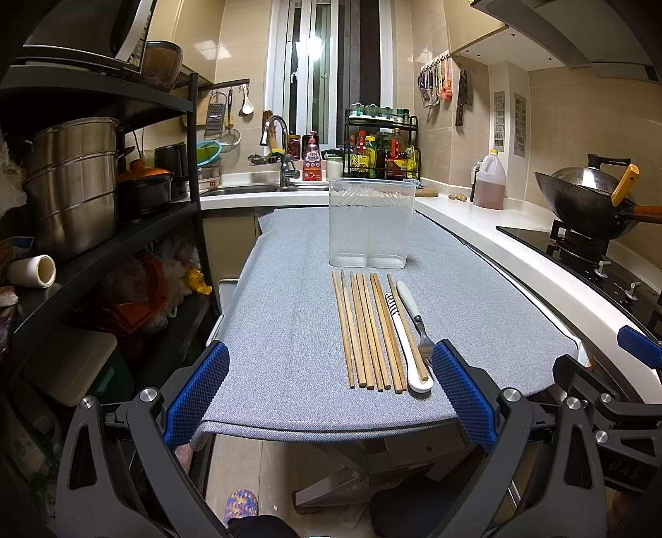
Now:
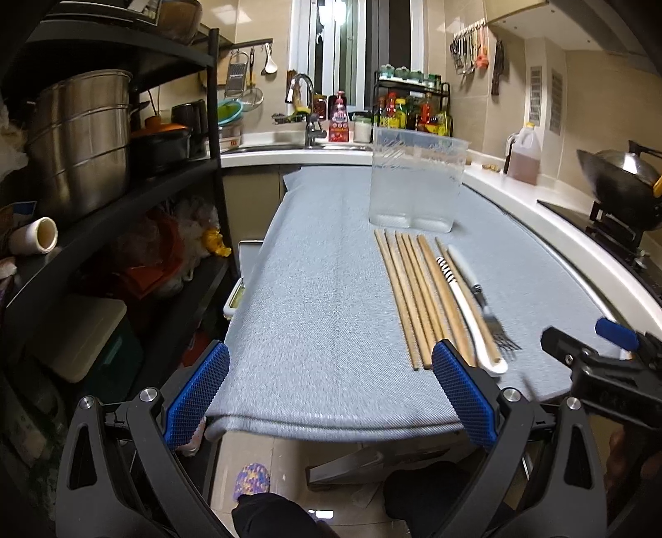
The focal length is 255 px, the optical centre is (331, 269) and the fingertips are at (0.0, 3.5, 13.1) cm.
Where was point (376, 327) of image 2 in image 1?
[323, 355]
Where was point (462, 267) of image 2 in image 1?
[407, 301]
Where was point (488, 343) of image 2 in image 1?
[419, 366]
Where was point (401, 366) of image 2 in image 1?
[340, 385]
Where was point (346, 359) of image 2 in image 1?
[295, 379]
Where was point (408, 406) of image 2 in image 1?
[342, 415]
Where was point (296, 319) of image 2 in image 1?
[258, 350]
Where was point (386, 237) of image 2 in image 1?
[342, 277]
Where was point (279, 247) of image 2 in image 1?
[249, 290]
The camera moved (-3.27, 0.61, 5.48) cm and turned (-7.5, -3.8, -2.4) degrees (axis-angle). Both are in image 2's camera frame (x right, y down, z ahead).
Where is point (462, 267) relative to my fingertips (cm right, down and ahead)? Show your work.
Match in image 1: (407, 301)
Lens distortion: too large to triangulate
Depth by eye ≈ 28.4 cm
Right of the camera ≈ 16.0 cm
Down from the camera ≈ -0.2 cm
From the fingertips = (right, down, depth) - fingertips = (16.0, -0.2, 28.4) - (0.0, 3.5, 13.1) = (16.0, -3.7, 15.3) cm
Between the fingers? no
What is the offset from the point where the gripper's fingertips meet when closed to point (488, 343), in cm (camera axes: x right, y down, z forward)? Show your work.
Match in image 1: (419, 366)
Lens distortion: too large to triangulate
Depth by eye ≈ 17.6 cm
Right of the camera ≈ 13.0 cm
Down from the camera ≈ 6.1 cm
From the fingertips = (right, down, depth) - fingertips = (13.0, 6.1, 17.6) - (0.0, 3.5, 13.1) = (13.0, 2.6, 4.5) cm
Between the fingers? no
